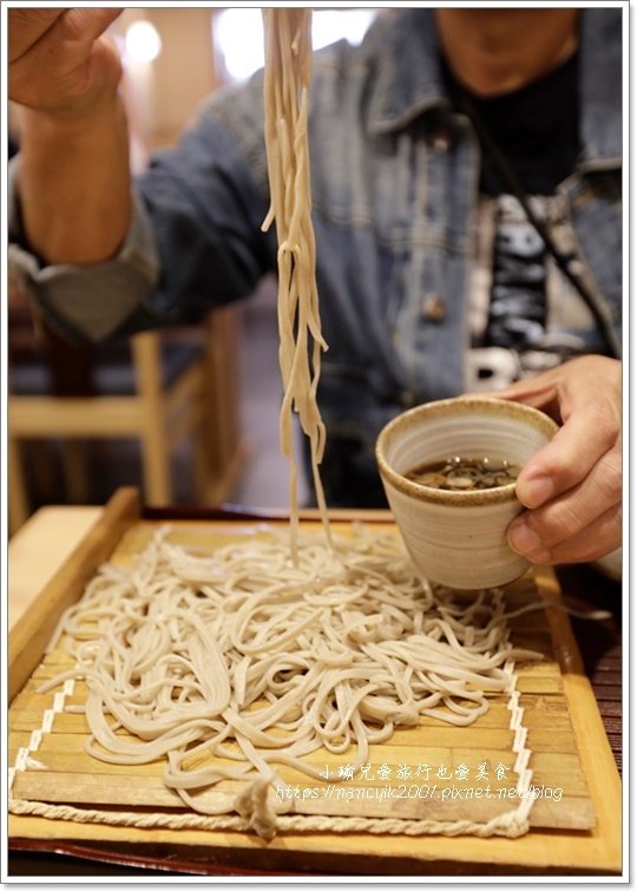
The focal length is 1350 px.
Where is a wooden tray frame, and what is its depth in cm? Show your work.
Location: (315, 847)
Endpoints: (8, 677), (617, 847)
Size in the image = √((617 - 8)² + (847 - 677)²) = 632 px
Physical size ≈ 22.9 cm
Depth = focal length · physical size / size in the image = 1350 · 22.9 / 632 = 48.9 cm
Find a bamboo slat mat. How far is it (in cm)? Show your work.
Location: (387, 777)
Endpoints: (10, 753), (613, 767)
Size in the image = √((613 - 10)² + (767 - 753)²) = 603 px
Physical size ≈ 22.9 cm
Depth = focal length · physical size / size in the image = 1350 · 22.9 / 603 = 51.3 cm
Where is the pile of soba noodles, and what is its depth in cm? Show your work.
Location: (278, 593)
Endpoints: (267, 829), (308, 14)
Size in the image = √((308 - 267)² + (829 - 14)²) = 816 px
Physical size ≈ 34.3 cm
Depth = focal length · physical size / size in the image = 1350 · 34.3 / 816 = 56.7 cm
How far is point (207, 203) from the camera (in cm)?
79.7
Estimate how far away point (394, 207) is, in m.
0.79
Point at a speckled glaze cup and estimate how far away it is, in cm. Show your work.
Location: (459, 515)
Endpoints: (454, 585), (464, 397)
Size in the image = √((464 - 454)² + (585 - 397)²) = 188 px
Physical size ≈ 7.9 cm
Depth = focal length · physical size / size in the image = 1350 · 7.9 / 188 = 56.7 cm
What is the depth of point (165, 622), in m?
0.59
